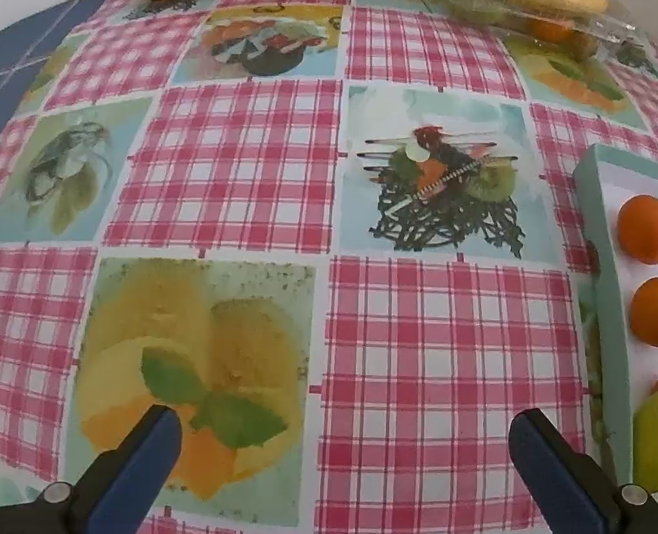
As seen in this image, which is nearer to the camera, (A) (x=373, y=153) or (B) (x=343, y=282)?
(B) (x=343, y=282)

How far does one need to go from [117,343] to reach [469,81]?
0.846 ft

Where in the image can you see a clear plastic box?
(548, 24)

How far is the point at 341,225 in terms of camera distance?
0.188 metres

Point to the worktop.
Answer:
(233, 175)

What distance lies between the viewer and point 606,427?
0.442 ft

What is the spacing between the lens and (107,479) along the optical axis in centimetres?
6.4

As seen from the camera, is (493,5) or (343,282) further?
(493,5)

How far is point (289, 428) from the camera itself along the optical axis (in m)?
0.147

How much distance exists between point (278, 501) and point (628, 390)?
0.150 meters

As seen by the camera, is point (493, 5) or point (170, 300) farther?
point (493, 5)

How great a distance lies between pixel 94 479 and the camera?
0.208ft

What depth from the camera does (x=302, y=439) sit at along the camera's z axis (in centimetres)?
14.5

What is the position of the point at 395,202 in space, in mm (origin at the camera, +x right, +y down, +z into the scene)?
(33, -32, 194)

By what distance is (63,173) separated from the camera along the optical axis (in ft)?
0.690

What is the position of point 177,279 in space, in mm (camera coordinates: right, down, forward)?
(-71, 5, 176)

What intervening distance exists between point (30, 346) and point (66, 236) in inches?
2.57

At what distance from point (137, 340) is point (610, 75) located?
1.335ft

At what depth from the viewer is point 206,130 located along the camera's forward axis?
0.218 metres
